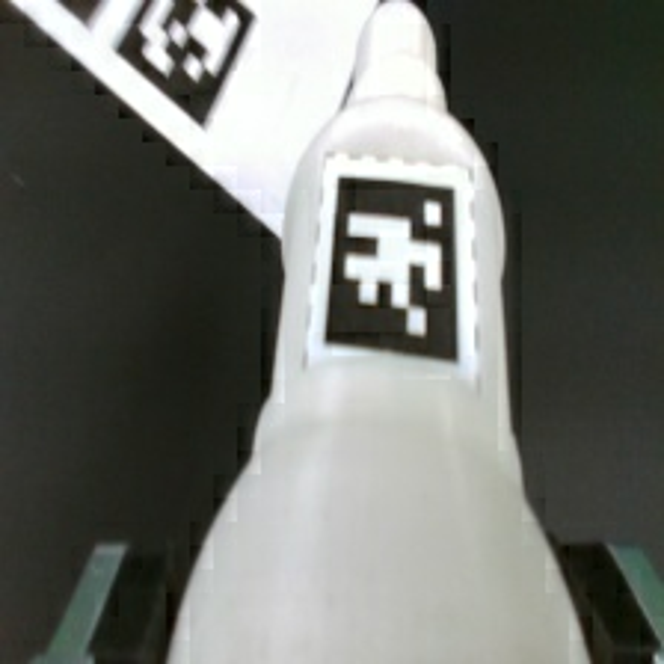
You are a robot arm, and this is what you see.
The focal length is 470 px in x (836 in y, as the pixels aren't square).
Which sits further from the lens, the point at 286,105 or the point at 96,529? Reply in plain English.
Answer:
Between the point at 286,105 and the point at 96,529, the one that lies farther from the camera is the point at 286,105.
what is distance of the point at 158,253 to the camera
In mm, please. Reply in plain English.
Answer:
The camera sees the point at 158,253 at a depth of 197 millimetres.
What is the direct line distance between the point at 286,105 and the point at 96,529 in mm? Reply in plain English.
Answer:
Straight-line distance, the point at 286,105 to the point at 96,529: 132 millimetres.
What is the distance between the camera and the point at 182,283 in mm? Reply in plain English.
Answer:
The camera is separated from the point at 182,283 by 196 millimetres.
